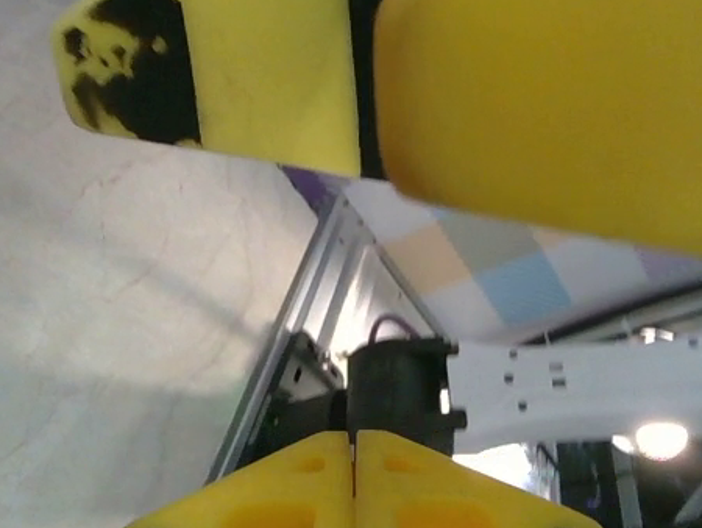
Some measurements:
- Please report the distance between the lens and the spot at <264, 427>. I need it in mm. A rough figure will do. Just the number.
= 449
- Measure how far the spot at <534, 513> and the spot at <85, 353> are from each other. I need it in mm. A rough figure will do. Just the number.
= 340
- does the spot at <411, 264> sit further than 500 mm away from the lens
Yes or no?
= yes
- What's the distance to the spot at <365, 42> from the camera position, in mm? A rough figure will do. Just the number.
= 120
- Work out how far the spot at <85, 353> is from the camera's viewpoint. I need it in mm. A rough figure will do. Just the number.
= 358
